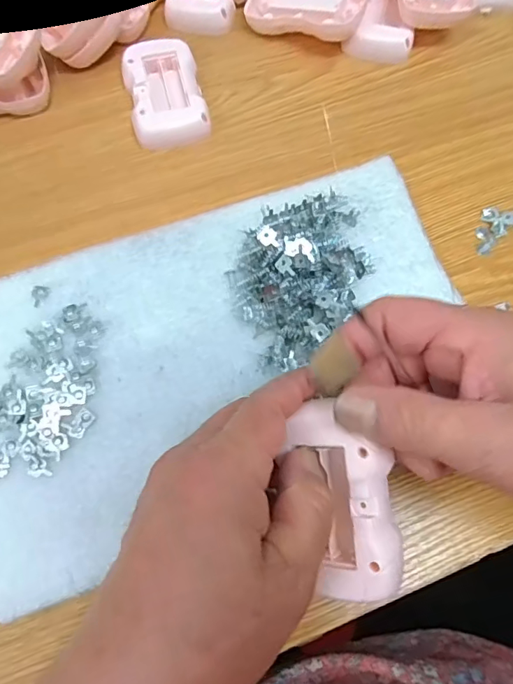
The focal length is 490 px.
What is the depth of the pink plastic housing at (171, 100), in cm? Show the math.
Opposite edges: (153, 40), (176, 146)
True size ≈ 7.7 cm
Size in pixels = √((176 − 153)² + (146 − 40)²) = 108 px
Distance from the camera = focal length × true size / size in pixels = 490 × 7.7 / 108 = 34.9 cm
